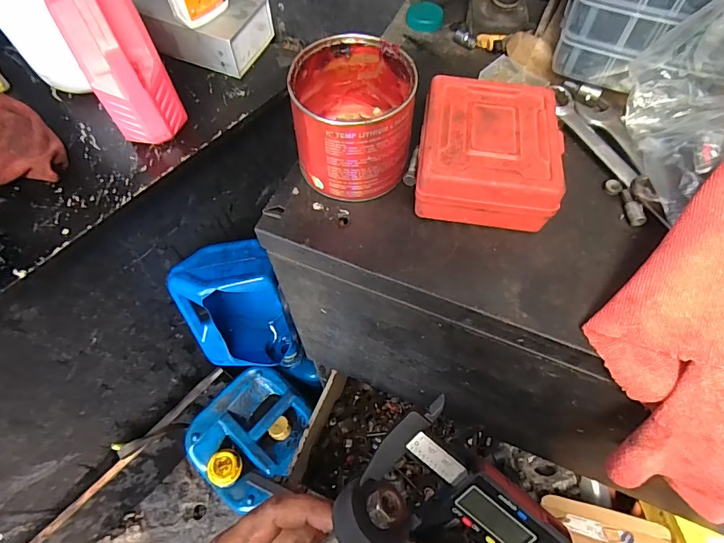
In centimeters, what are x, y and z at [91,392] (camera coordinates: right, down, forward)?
(-55.7, 24.9, 87.8)

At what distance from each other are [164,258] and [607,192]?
0.749 m

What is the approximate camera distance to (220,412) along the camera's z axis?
1.011m

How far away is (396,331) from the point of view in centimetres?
43.3

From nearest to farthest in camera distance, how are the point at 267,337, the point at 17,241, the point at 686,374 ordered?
the point at 686,374 < the point at 17,241 < the point at 267,337

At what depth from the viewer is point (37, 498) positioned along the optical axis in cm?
94.9

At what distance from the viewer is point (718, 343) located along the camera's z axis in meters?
0.286

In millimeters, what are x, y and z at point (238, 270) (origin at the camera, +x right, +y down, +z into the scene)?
(-242, -2, 835)

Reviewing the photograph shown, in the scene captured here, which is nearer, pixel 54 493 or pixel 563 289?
pixel 563 289

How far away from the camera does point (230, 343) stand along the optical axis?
3.405ft

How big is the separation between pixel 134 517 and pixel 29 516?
0.984 ft

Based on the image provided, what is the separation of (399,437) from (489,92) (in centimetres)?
30.5

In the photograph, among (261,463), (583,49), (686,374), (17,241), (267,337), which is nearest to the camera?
(686,374)

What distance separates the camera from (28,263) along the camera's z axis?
0.566 m

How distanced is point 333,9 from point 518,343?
0.600 metres

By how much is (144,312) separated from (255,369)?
30.3cm

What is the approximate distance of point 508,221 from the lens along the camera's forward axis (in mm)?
352

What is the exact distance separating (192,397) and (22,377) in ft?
1.565

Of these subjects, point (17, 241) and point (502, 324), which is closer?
point (502, 324)

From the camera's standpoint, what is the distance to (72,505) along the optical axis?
100.6 centimetres

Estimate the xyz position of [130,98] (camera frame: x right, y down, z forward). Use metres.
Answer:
(-0.312, -0.233, 0.575)

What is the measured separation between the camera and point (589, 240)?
363mm
